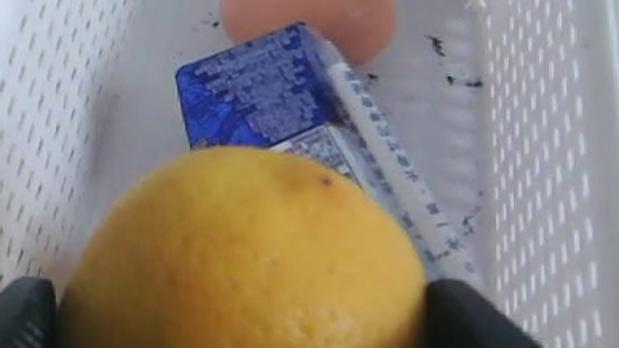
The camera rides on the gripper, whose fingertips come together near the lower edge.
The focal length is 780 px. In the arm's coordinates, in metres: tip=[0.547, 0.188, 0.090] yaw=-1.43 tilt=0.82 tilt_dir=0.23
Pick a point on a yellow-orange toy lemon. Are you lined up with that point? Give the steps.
Yellow-orange toy lemon: pixel (238, 294)
Spot straight below the gripper: (245, 339)
Gap right in the picture: about 0.001 m
Gap up in the picture: about 0.000 m
Picture right, in the arm's axes = (cos(yaw), sin(yaw)) = (cos(-1.43), sin(-1.43)) = (0.140, -0.990)
Picture up, in the arm's axes = (-sin(yaw), cos(yaw)) = (0.990, 0.140)
Move = gap right * picture right + gap up * picture up = 0.001 * (0.140, -0.990) + 0.000 * (0.990, 0.140) = (0.000, -0.001) m
Target = tip + move = (0.547, 0.188) + (0.000, -0.001) = (0.547, 0.187) m
Length of the move = sqrt(0.000^2 + (-0.001)^2) = 0.001 m
Lined up (within 0.02 m)? 0.001 < 0.02, so yes
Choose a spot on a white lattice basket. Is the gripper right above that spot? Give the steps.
White lattice basket: pixel (525, 85)
Spot straight below the gripper: (245, 339)
Gap right in the picture: about 0.074 m
Gap up in the picture: about 0.085 m
Picture right, in the arm's axes = (cos(yaw), sin(yaw)) = (cos(-1.43), sin(-1.43)) = (0.140, -0.990)
Picture up, in the arm's axes = (-sin(yaw), cos(yaw)) = (0.990, 0.140)
Move = gap right * picture right + gap up * picture up = 0.074 * (0.140, -0.990) + 0.085 * (0.990, 0.140) = (0.095, -0.061) m
Target = tip + move = (0.547, 0.188) + (0.095, -0.061) = (0.642, 0.127) m
Length of the move = sqrt(0.095^2 + (-0.061)^2) = 0.113 m
Lined up (within 0.02 m)? 0.113 >= 0.02, so no
